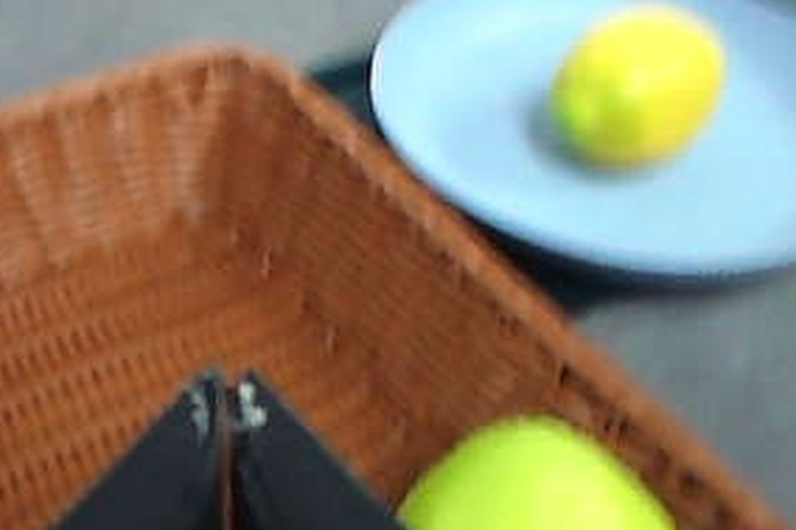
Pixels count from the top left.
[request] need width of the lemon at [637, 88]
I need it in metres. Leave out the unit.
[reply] 0.072
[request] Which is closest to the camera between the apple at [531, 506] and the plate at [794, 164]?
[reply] apple
